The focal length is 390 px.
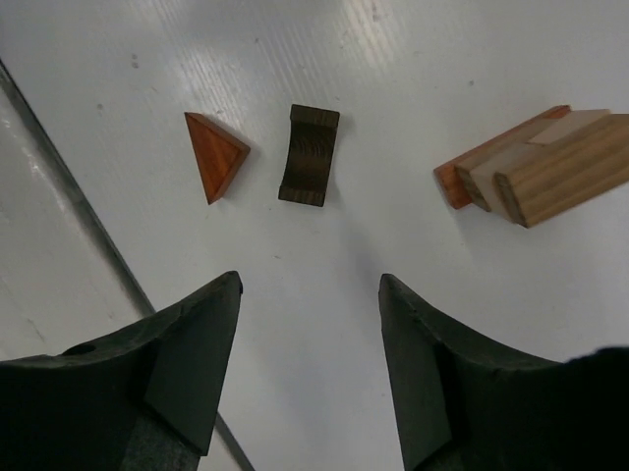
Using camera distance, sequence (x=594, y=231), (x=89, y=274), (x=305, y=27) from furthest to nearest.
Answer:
(x=89, y=274), (x=594, y=231), (x=305, y=27)

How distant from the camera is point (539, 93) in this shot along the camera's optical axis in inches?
9.86

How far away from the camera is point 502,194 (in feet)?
0.63

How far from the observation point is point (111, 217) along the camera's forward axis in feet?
0.94

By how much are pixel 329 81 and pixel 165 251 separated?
0.17 metres

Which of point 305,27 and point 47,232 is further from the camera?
point 47,232

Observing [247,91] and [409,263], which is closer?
[247,91]

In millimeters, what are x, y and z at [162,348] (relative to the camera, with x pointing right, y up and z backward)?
(-33, -24, -80)

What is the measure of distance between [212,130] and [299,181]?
62 millimetres

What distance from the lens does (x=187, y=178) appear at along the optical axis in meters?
0.28

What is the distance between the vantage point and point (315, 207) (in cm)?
27.8

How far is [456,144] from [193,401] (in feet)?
0.76

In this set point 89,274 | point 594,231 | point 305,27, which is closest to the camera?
point 305,27

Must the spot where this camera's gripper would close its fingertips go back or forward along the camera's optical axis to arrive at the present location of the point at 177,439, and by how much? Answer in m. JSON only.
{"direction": "back", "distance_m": 0.061}

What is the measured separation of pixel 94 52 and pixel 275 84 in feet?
0.41

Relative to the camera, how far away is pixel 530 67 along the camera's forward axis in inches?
9.70

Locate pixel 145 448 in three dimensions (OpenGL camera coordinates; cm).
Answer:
(-3.5, -4.3, -7.5)

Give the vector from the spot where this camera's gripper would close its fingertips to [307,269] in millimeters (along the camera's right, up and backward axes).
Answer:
(-6, -9, -142)

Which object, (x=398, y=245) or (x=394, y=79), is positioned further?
(x=398, y=245)

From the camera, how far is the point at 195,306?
0.344ft

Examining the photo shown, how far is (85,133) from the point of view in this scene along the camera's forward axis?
270mm

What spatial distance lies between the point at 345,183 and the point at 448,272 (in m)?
0.10

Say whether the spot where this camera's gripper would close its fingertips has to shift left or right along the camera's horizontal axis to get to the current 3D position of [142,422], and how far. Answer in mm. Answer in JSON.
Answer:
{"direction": "left", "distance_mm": 28}

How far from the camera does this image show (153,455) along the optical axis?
7.9cm

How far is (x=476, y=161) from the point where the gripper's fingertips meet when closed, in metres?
0.14

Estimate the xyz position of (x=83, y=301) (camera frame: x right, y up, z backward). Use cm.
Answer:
(-18.9, -5.4, -30.2)
